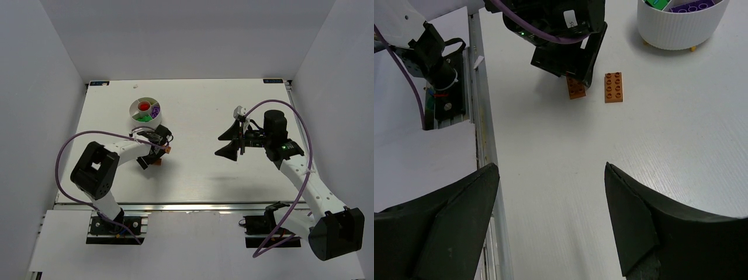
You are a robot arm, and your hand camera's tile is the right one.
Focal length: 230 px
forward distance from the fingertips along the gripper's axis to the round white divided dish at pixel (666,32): 32.2 cm
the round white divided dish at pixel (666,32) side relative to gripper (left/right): right
